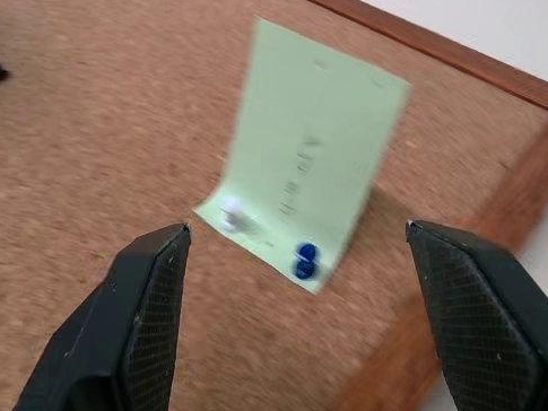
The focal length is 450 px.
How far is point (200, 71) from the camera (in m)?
0.21
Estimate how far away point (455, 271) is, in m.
0.08
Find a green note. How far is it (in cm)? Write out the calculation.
Pixel: (320, 112)
Edges: (254, 253), (336, 51)
Span in pixels = √((336 - 254)² + (253 - 51)²) = 218 px
Physical span ≈ 6.9 cm
Distance = focal length × physical span / span in pixels = 450 × 6.9 / 218 = 14.2 cm
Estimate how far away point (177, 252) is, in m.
0.09
